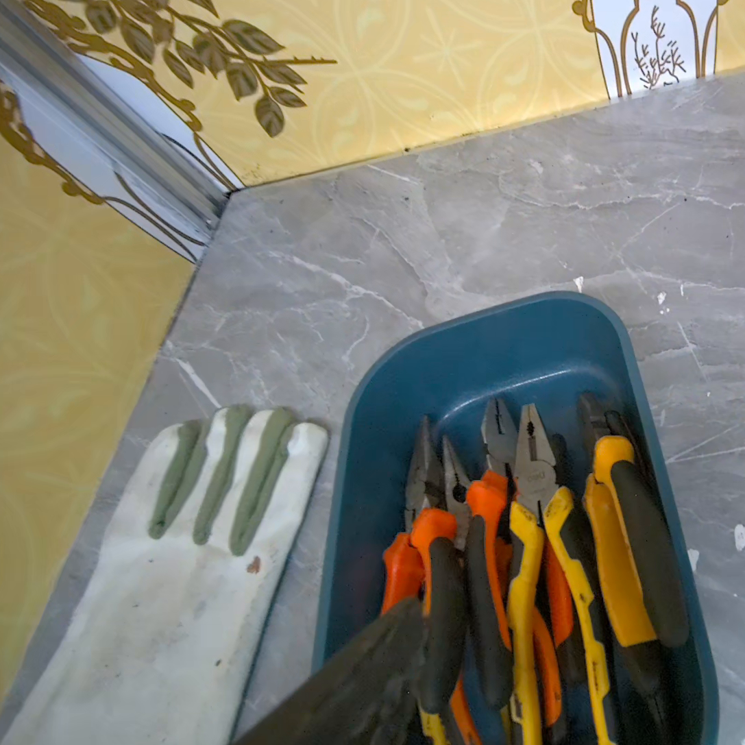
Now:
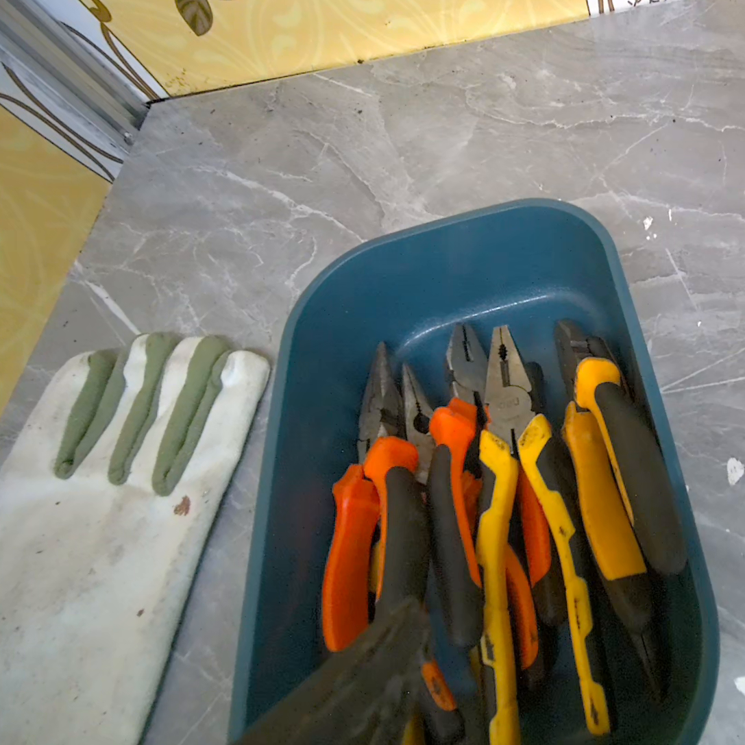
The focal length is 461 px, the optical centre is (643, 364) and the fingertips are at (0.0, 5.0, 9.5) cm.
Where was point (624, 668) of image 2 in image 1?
[638, 729]
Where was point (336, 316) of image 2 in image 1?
[388, 394]
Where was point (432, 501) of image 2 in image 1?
[468, 567]
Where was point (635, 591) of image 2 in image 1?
[646, 658]
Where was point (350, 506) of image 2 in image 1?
[398, 572]
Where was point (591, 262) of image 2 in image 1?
[607, 344]
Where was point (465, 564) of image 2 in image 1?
[496, 627]
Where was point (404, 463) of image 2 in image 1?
[445, 533]
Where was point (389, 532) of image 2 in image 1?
[432, 598]
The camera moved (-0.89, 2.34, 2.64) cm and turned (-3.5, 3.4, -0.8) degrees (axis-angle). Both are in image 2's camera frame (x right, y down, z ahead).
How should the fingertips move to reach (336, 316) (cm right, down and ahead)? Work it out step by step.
Same point in image 1: (388, 394)
Lens distortion: small, but non-square pixels can throw off triangulation
Estimated depth ≈ 24.1 cm
Right of the camera ≈ -16.2 cm
Down from the camera ≈ -2.3 cm
From the fingertips = (right, down, depth) - fingertips = (-16.2, -2.3, 24.1) - (0.0, 5.0, 9.5) = (-16.2, -7.3, 14.6) cm
Between the fingers? no
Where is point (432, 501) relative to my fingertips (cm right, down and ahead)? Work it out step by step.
Same point in image 1: (468, 567)
Lens distortion: small, but non-square pixels can throw off triangulation
Estimated depth ≈ 19.9 cm
Right of the camera ≈ -9.2 cm
Down from the camera ≈ 5.6 cm
From the fingertips = (right, down, depth) - fingertips = (-9.2, 5.6, 19.9) - (0.0, 5.0, 9.5) = (-9.2, 0.6, 10.4) cm
Between the fingers? no
